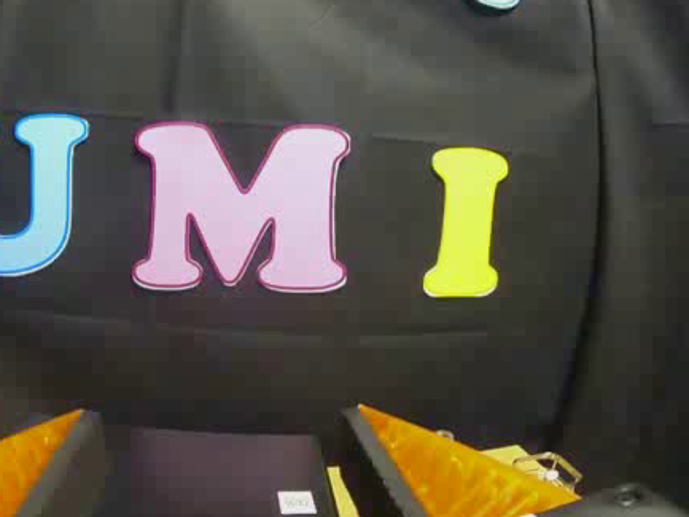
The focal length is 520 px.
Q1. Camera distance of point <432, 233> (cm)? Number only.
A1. 95.3

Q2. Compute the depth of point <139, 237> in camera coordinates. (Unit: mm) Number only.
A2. 807

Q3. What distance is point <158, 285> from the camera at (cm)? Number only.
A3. 82.1

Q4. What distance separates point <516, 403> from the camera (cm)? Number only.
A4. 105.2

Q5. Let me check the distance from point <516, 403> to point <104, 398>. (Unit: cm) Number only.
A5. 82.3

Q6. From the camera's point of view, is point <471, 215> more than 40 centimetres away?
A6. Yep

